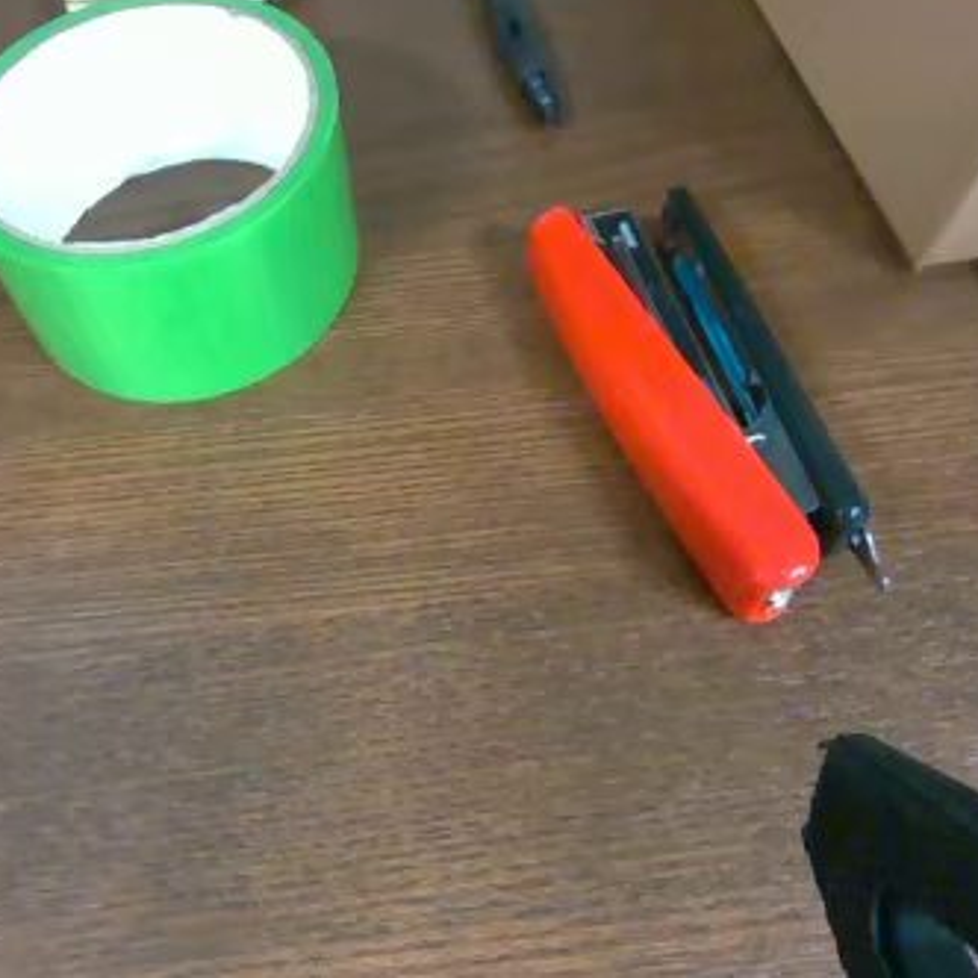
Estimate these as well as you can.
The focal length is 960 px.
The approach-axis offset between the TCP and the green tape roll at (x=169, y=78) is 0.193 m.
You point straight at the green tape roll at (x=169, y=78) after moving 0.049 m to the left and 0.050 m up.
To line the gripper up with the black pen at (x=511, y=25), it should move 0.044 m to the right and 0.061 m up.
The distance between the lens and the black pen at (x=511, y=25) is 0.282 m.
